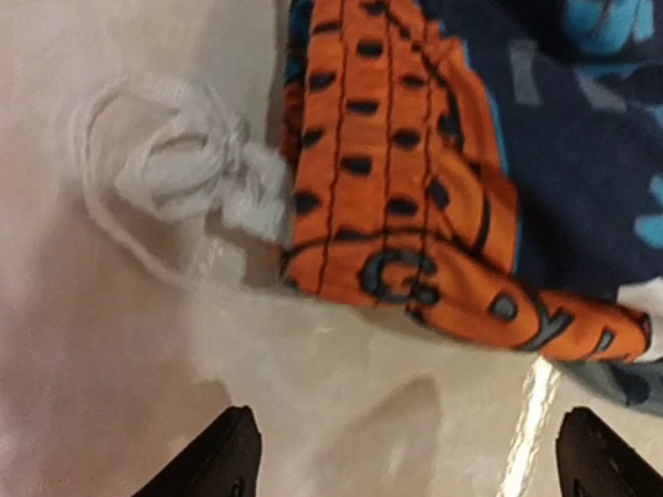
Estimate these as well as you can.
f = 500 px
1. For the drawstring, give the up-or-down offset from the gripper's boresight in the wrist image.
Roughly 3.8 centimetres up.
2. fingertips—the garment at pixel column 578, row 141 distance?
I estimate 7.2 centimetres.
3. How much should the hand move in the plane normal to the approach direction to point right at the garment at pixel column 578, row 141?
Go 3.7 centimetres right and 5.1 centimetres up.
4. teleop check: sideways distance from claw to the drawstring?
5.4 centimetres left, more or less.
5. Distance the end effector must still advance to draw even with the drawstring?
Estimated 4.9 centimetres.
